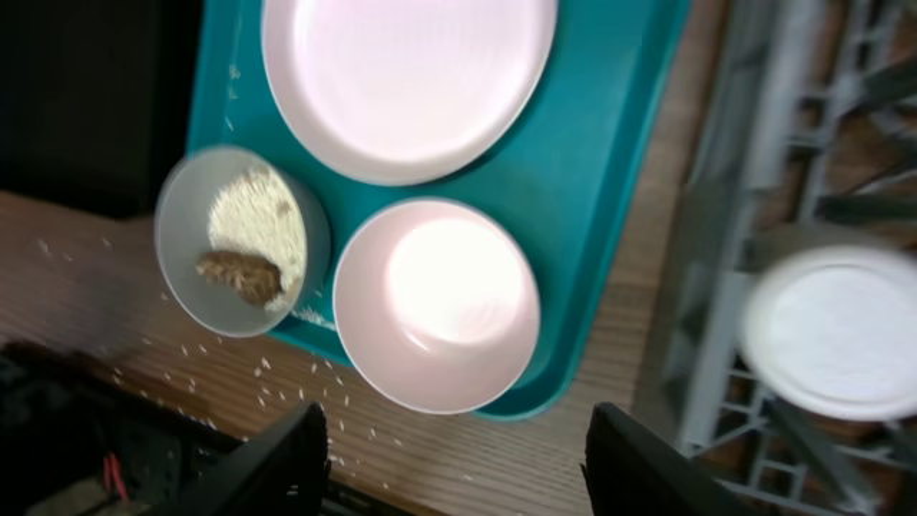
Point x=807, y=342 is 10.6 centimeters above the table.
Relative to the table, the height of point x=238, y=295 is 2.4 centimeters.
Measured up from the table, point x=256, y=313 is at 2.6 centimeters.
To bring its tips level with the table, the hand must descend 19.6 centimeters.
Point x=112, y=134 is 0.0 centimeters above the table.
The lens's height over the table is 28.2 centimeters.
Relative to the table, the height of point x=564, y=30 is 0.0 centimeters.
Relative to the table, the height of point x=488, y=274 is 1.5 centimeters.
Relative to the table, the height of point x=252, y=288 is 2.8 centimeters.
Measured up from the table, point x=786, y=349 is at 10.5 centimeters.
